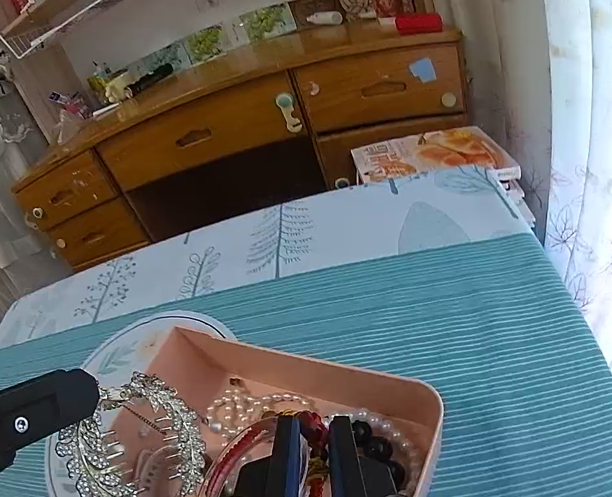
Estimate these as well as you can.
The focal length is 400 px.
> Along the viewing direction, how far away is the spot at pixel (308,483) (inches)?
Roughly 4.2in
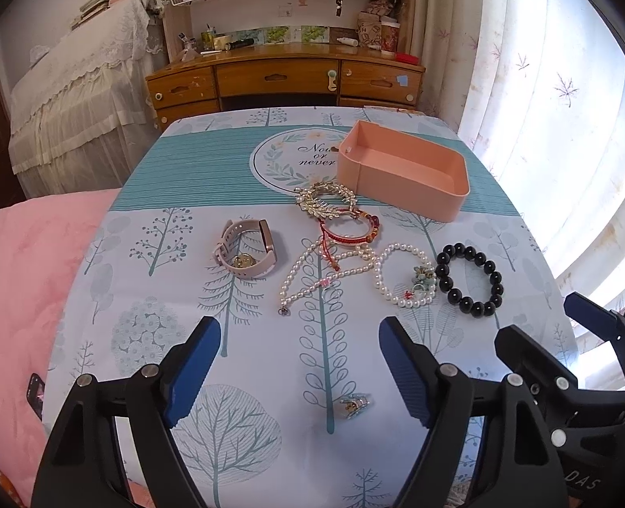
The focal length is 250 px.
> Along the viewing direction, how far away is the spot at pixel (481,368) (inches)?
Roughly 7.1in
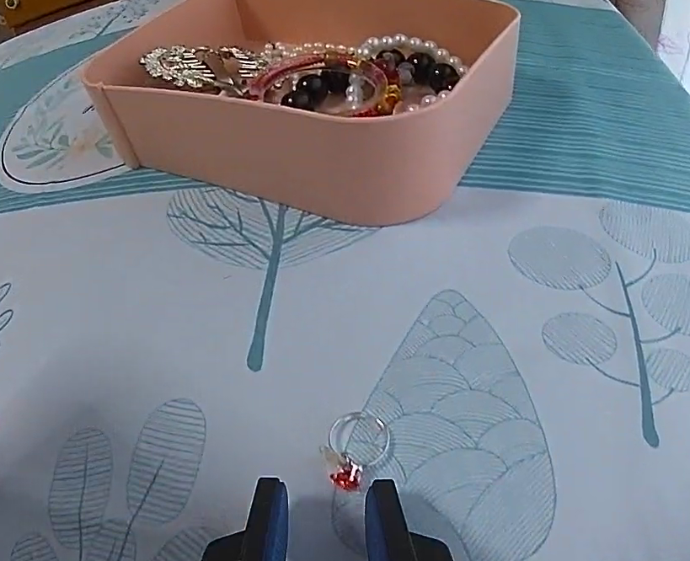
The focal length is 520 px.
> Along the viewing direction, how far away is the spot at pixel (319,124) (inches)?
Roughly 6.1in
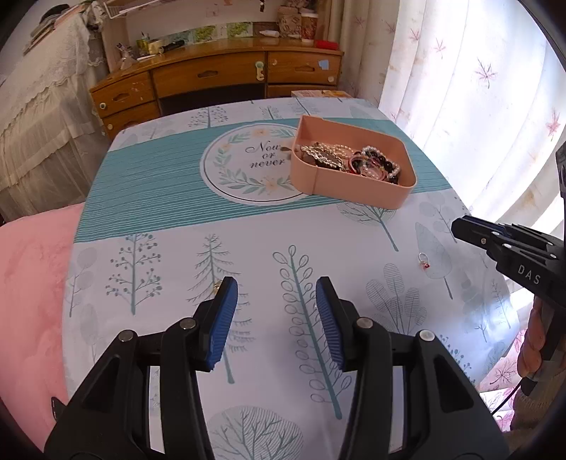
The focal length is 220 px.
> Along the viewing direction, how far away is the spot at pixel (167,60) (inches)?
Roughly 24.7in
